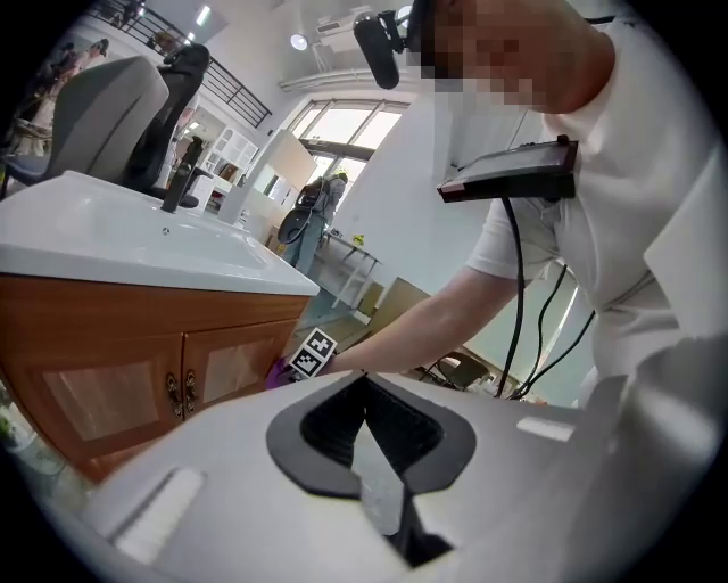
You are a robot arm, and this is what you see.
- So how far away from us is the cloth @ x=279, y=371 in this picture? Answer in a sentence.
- The cloth @ x=279, y=371 appears at a camera distance of 1.4 feet.
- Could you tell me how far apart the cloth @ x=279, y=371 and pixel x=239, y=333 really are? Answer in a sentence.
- Measured in 3D, the distance from the cloth @ x=279, y=371 to pixel x=239, y=333 is 0.6 feet.
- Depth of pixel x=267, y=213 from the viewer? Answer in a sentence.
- Pixel x=267, y=213 is at a depth of 8.7 feet.
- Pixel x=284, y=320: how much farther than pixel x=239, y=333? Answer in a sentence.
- Taking pixel x=239, y=333 as the reference, pixel x=284, y=320 is farther away by 0.4 feet.
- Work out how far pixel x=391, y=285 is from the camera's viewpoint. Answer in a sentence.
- From the look of it, pixel x=391, y=285 is 8.3 feet from the camera.
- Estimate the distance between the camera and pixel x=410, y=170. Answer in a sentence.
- Pixel x=410, y=170 is at a depth of 8.0 feet.
